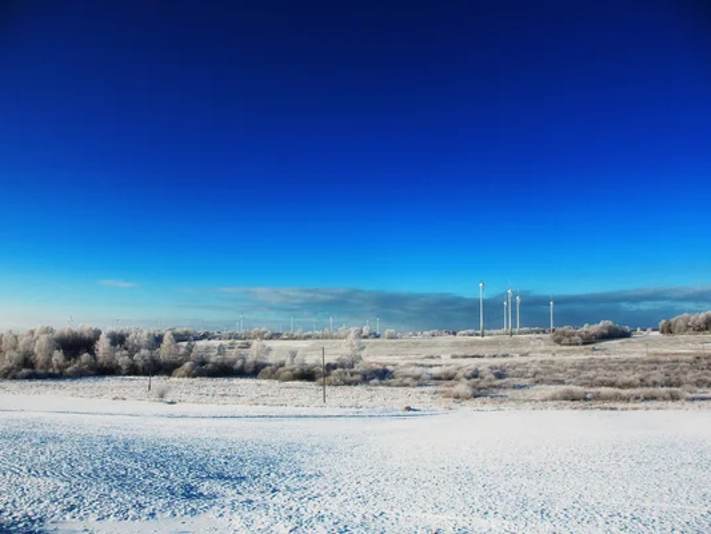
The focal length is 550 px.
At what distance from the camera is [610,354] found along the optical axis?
5131cm

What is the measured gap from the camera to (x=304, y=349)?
2485 inches

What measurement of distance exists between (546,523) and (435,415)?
13.5m

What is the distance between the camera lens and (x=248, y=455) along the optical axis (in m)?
10.9

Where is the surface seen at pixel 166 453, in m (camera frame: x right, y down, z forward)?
(-3.71, 3.65, 10.79)

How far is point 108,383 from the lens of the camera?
41.7 m

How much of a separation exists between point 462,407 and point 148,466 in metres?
16.6

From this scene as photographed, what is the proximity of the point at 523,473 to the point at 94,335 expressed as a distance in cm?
6574

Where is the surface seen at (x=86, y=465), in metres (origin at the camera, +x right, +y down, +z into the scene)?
(-4.58, 3.37, 9.33)

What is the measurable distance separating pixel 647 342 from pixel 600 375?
2721 centimetres

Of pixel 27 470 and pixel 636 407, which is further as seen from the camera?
pixel 636 407

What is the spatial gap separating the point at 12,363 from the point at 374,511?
5304cm

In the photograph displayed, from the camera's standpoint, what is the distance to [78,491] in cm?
781

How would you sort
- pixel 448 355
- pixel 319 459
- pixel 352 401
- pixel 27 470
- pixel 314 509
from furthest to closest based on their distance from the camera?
1. pixel 448 355
2. pixel 352 401
3. pixel 319 459
4. pixel 27 470
5. pixel 314 509

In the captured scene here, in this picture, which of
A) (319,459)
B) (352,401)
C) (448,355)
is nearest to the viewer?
(319,459)

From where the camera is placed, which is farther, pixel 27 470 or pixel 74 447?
pixel 74 447

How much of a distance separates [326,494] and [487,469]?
3266 millimetres

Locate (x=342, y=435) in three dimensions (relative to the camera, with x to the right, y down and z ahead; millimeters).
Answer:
(-343, 4315, 14142)

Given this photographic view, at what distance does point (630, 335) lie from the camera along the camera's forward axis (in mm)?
74235

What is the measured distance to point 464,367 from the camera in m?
42.6

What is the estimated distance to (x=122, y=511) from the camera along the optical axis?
7058 mm

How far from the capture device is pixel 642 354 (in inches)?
1991

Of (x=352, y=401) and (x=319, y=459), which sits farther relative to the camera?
(x=352, y=401)
